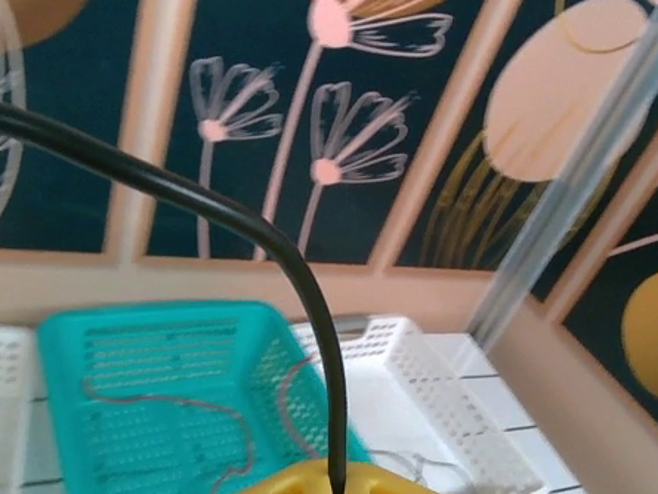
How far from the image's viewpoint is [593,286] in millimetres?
838

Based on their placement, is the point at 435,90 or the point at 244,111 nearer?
the point at 244,111

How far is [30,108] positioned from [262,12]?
0.758 ft

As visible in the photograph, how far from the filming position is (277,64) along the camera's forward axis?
1.968 feet

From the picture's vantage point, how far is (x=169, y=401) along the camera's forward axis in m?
0.643

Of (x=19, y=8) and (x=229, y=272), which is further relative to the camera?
(x=229, y=272)

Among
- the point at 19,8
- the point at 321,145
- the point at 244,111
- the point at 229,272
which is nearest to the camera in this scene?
the point at 19,8

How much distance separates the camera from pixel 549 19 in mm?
694

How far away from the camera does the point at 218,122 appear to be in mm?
611

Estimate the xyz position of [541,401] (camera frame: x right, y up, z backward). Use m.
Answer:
(0.332, -0.241, -0.900)

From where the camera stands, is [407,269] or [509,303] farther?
[509,303]

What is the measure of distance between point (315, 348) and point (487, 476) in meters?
0.258

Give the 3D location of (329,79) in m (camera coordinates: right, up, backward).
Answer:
(0.000, 0.177, -0.631)

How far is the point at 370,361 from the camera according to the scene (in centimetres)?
80.7

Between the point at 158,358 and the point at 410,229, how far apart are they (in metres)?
0.378

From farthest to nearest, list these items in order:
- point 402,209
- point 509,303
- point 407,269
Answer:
point 509,303 → point 407,269 → point 402,209

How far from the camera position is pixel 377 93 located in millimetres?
665

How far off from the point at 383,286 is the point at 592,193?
32.9 centimetres

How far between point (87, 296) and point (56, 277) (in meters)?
0.044

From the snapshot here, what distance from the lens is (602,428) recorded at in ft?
2.647

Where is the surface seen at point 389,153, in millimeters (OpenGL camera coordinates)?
(74, 114, -721)

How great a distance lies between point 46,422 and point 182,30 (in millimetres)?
405

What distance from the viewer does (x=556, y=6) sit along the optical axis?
687 millimetres
